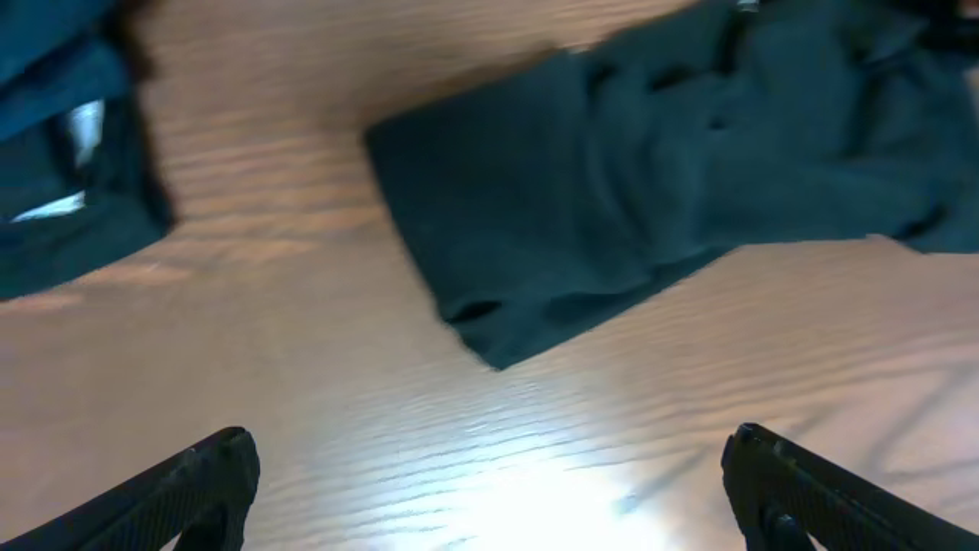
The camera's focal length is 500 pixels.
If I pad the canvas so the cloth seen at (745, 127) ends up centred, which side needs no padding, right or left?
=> Left
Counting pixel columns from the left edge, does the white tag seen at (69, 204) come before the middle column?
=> Yes
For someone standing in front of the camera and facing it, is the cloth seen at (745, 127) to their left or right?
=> Left
